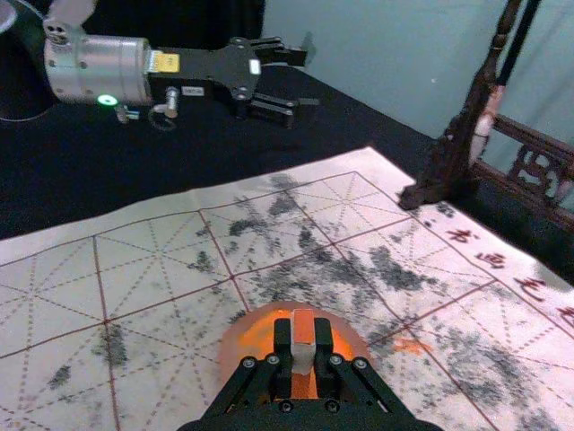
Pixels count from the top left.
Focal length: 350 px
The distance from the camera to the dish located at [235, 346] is 23 cm.
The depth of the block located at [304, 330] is 15 cm.
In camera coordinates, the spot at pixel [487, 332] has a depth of 25 cm.
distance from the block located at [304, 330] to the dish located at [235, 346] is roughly 10 cm
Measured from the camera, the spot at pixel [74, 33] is 27 cm away.
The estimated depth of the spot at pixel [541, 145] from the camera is 27 cm.
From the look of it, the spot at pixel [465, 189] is 38 cm from the camera.
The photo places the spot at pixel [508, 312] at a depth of 27 cm.
